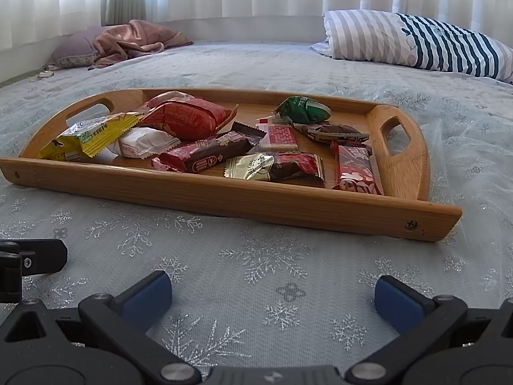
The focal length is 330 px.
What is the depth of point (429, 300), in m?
0.092
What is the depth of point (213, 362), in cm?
11.5
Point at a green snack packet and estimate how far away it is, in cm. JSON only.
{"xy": [299, 110], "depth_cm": 32.5}
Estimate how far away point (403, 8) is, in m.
1.311
